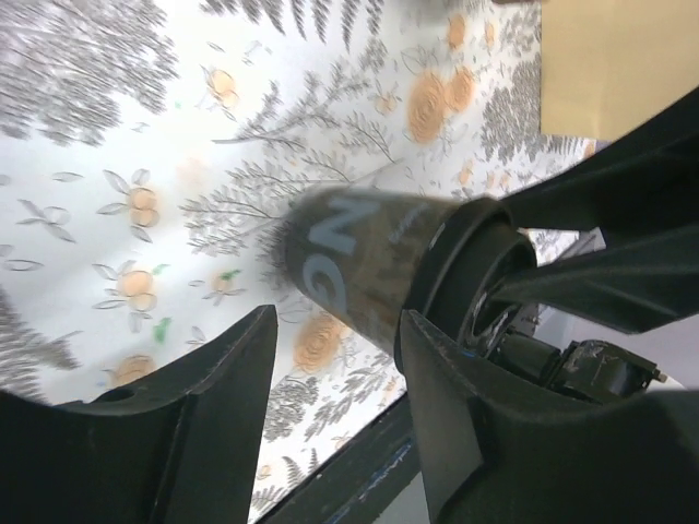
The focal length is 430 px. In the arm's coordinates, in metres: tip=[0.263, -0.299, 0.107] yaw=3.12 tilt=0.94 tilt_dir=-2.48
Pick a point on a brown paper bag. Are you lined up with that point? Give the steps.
Brown paper bag: at (619, 59)
Where the gripper would land if lowered vertically: (207, 260)
Offset right in the image ≈ 0.343 m
Offset up in the image ≈ 0.111 m
Image right, in the arm's axes = (cos(yaw), sin(yaw)) = (cos(3.12), sin(3.12)) = (-1.000, 0.022)
Image up, in the arm's axes = (-sin(yaw), cos(yaw)) = (-0.022, -1.000)
Move = offset right × image right + offset up × image up = 0.343 × (-1.000, 0.022) + 0.111 × (-0.022, -1.000) = (-0.345, -0.103) m
Goal = tip + move = (0.263, -0.299) + (-0.345, -0.103) = (-0.082, -0.402) m
Length of the move = √((-0.345)² + (-0.103)²) = 0.360 m
Lined up (within 0.02 m)? 0.360 ≥ 0.02, so no
